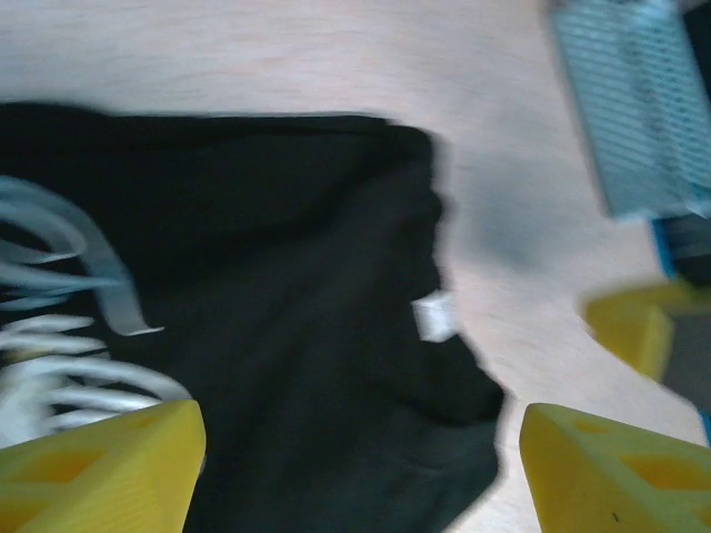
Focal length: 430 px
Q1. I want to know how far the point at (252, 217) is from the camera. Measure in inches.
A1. About 8.1 in from the camera.

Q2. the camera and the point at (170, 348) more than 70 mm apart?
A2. yes

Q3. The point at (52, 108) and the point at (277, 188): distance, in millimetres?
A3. My estimate is 104 mm.

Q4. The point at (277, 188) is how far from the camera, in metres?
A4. 0.221 m.

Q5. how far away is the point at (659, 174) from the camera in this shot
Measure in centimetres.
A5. Close to 46.5 cm.

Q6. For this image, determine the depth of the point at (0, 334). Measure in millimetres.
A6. Maybe 145 mm.

